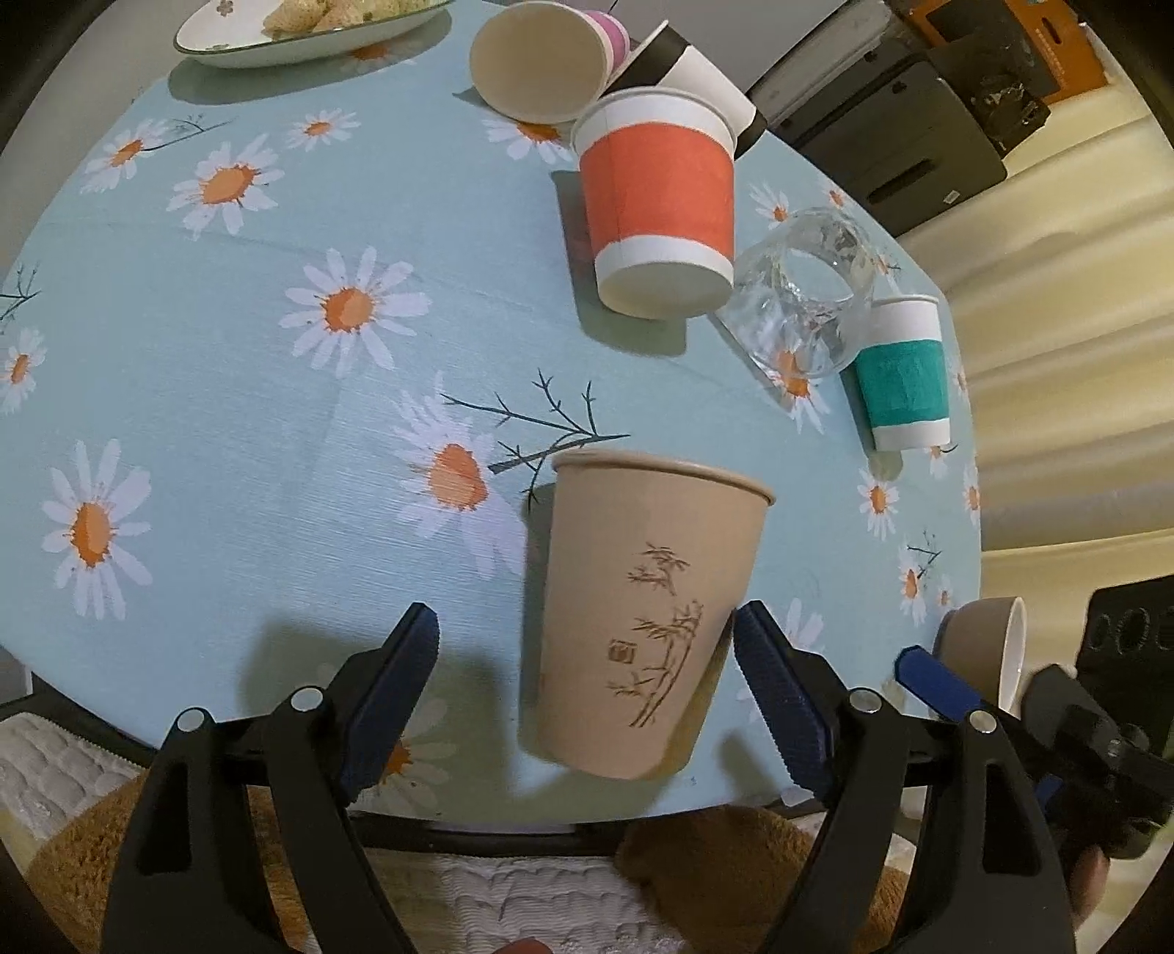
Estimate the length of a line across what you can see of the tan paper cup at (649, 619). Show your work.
True size: about 5.0 cm
Edges: (545, 599), (721, 634)
Size in pixels = sqrt((721 - 545)^2 + (634 - 599)^2) = 179 px
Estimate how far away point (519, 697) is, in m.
0.147
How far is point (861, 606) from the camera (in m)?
0.232
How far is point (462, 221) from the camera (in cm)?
16.3
